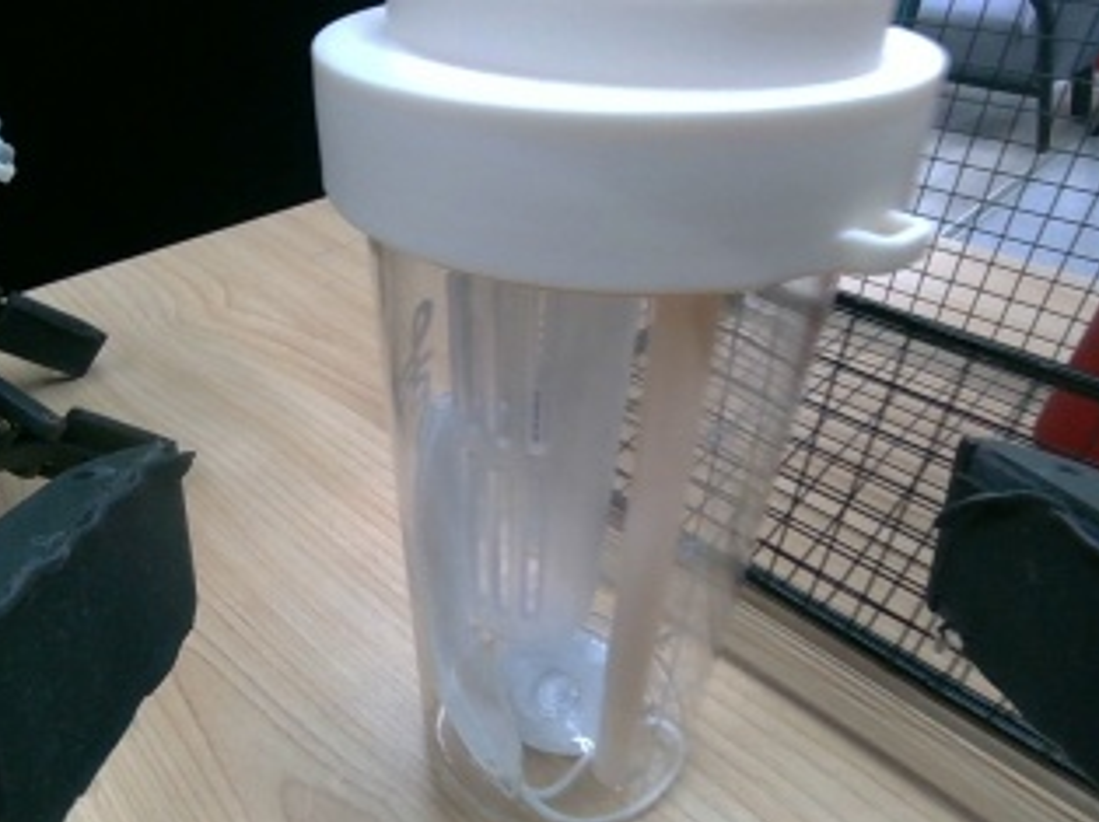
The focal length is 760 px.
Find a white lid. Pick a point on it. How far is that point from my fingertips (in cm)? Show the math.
Where the fingertips would meet: pixel (555, 477), depth ≈ 11.2 cm
White lid: pixel (582, 145), depth ≈ 7.6 cm
Forward = object depth - fingertip depth = 7.6 - 11.2 = -3.6 cm
Right of the fingertips ≈ 0.0 cm
Down from the fingertips ≈ -3.6 cm
Total distance = √(forward² + right² + down²) = √((-3.6)² + 0.0² + (-3.6)²) = 5.1 cm
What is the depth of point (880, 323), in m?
0.169
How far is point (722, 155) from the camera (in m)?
0.076
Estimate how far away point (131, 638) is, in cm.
7.5
